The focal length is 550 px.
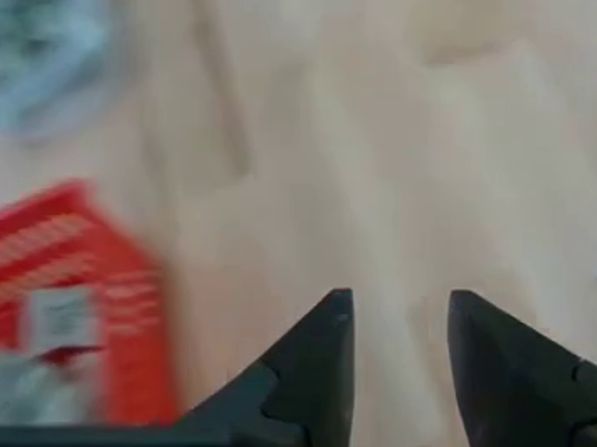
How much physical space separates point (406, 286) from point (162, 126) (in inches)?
5.66

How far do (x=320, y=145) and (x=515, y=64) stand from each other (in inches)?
3.52

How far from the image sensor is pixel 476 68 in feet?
0.74

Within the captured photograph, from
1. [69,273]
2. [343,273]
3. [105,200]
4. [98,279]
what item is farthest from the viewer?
[105,200]

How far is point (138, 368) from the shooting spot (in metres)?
0.20

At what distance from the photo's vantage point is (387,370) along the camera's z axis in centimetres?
20.2

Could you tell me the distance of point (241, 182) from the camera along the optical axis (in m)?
0.25

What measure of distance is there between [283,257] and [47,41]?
0.17 m

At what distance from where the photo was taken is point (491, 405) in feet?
0.26

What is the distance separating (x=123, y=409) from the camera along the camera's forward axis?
17.6 cm

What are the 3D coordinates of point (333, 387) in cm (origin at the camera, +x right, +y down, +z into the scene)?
(0.5, 2.2, 7.2)

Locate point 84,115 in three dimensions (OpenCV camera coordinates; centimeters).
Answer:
(-10.9, -5.6, 29.0)

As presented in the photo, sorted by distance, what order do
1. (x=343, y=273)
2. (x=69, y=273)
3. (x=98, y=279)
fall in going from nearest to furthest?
1. (x=98, y=279)
2. (x=343, y=273)
3. (x=69, y=273)

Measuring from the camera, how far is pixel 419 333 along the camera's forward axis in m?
0.20

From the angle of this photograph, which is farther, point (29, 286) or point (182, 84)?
point (182, 84)

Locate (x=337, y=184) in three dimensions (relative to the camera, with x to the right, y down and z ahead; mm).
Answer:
(17, -17, 231)

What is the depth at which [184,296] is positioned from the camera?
24.0cm

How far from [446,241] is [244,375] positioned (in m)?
0.15

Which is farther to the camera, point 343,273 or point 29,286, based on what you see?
point 29,286

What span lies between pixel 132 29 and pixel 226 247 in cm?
14.0

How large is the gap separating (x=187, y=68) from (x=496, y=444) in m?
0.24

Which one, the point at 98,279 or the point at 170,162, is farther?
the point at 170,162

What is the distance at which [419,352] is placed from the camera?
199 millimetres
